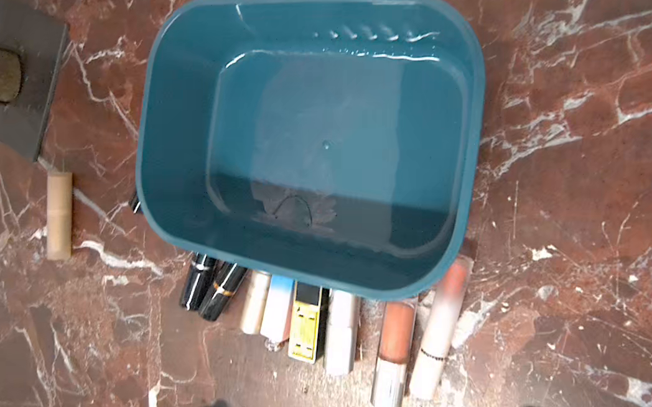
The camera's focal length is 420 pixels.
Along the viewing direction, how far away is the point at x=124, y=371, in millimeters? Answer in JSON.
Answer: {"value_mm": 436}
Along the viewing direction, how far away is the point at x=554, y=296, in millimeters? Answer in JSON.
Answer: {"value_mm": 256}
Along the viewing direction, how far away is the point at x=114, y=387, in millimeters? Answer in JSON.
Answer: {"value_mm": 442}
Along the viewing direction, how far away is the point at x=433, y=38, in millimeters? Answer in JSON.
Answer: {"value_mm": 265}
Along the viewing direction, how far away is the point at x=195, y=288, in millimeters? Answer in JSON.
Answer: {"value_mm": 371}
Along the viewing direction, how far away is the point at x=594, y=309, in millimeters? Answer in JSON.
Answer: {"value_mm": 245}
